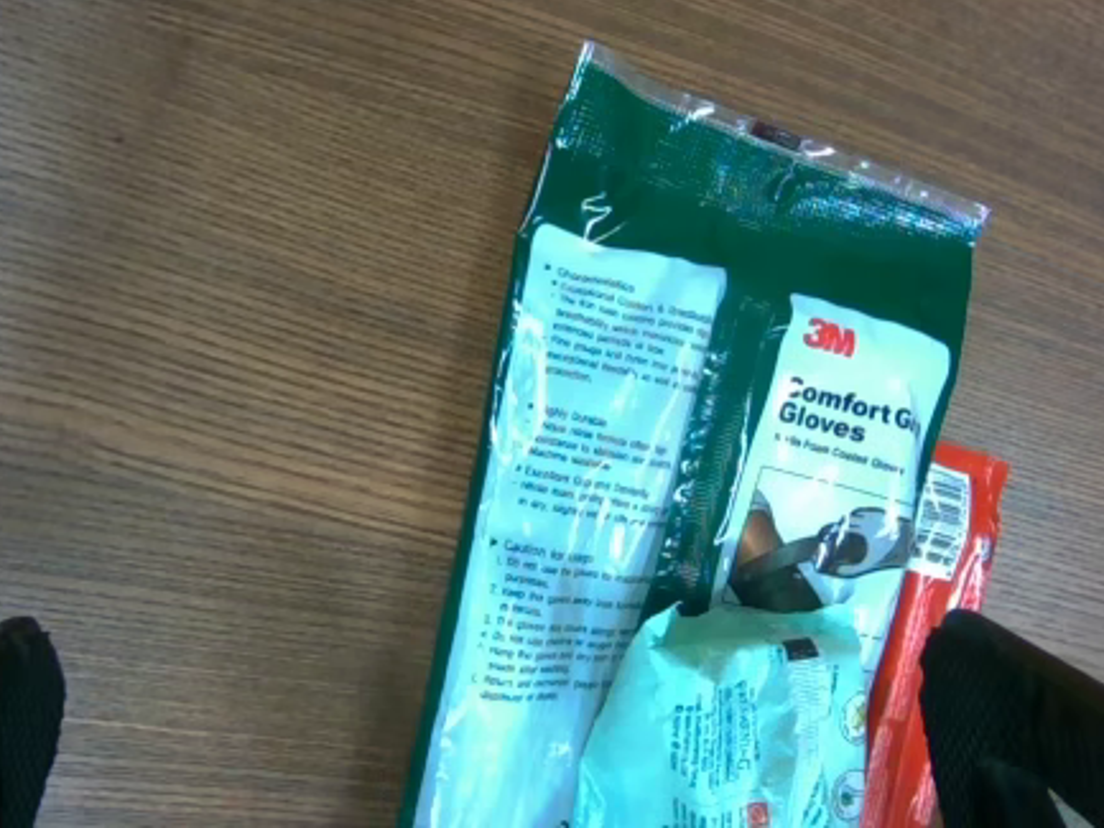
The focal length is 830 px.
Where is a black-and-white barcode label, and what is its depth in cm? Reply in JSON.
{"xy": [942, 508], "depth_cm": 23.8}
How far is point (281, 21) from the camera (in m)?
0.20
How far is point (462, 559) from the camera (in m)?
0.20
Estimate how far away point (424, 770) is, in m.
0.19
